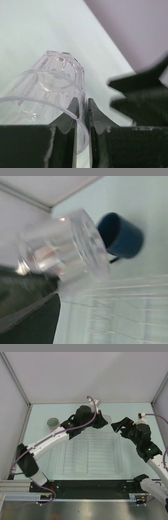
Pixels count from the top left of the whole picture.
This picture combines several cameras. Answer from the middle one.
<question>I'd like the distance from the camera to the surface at (13, 186). A rough figure will do. Write numbers in words.</question>
<answer>Nine hundred nine millimetres</answer>
<question>Estimate how far from the lens the dark blue mug located at (120, 237) is. A rough figure will do. Write numbers in words.</question>
<answer>Four hundred forty-one millimetres</answer>
<question>Is the surface at (61, 301) less than 450 millimetres out from the lens? True or false?</question>
<answer>False</answer>
<question>What's the camera's distance to the surface at (88, 255)? A rough figure will do. Write numbers in words.</question>
<answer>One hundred seventy-eight millimetres</answer>
<question>When you look at this picture and think about how far things are from the camera, which would you say is nearer, the surface at (74, 311) or the surface at (7, 198)?</question>
<answer>The surface at (74, 311)</answer>
<question>What distance separates the surface at (61, 301) from the dark blue mug located at (120, 237)? A rough figure will do. Write numbers in words.</question>
<answer>Three hundred forty-five millimetres</answer>
<question>Distance of the surface at (87, 187) from the lens? A rough figure will do. Write numbers in words.</question>
<answer>Seven hundred seventy-three millimetres</answer>
<question>Judging from the image, how far is the surface at (87, 187) from the surface at (88, 255)? A rough figure will do. Write numbers in words.</question>
<answer>Six hundred forty-four millimetres</answer>
